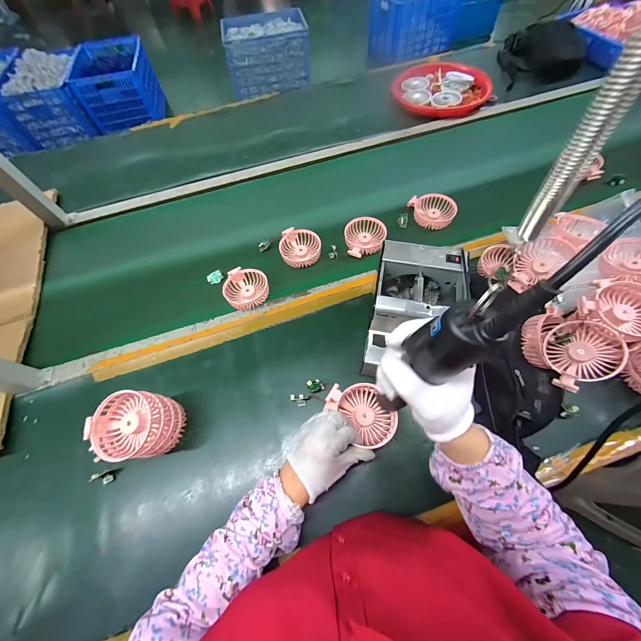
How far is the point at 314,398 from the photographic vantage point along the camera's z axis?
1.512 ft

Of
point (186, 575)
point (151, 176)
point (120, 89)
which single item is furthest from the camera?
point (120, 89)

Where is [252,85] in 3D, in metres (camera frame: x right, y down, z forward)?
(-0.510, -1.755, 2.026)

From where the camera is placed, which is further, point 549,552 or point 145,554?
point 145,554

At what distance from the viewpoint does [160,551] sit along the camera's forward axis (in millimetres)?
378

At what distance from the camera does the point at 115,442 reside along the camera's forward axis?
398mm

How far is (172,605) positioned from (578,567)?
400mm

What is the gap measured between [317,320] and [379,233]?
0.785ft

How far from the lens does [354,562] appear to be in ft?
0.865

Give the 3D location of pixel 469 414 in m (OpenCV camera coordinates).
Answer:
(0.136, 0.086, 0.248)

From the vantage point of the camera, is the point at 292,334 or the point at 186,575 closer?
the point at 186,575

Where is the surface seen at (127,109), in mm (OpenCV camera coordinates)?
(-1346, -1471, 1891)

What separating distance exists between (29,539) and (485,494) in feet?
2.010

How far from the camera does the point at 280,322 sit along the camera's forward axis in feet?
1.729

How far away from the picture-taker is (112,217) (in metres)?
0.710

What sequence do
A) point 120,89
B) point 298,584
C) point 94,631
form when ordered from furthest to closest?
point 120,89
point 94,631
point 298,584

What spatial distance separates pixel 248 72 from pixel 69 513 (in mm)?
2580

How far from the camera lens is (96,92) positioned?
179.8cm

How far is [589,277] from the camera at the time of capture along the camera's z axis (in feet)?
1.465

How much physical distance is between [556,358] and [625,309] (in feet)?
0.362

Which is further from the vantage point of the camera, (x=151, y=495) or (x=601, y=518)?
(x=601, y=518)

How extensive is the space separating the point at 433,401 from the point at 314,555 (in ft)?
0.715

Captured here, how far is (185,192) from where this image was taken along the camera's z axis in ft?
2.451
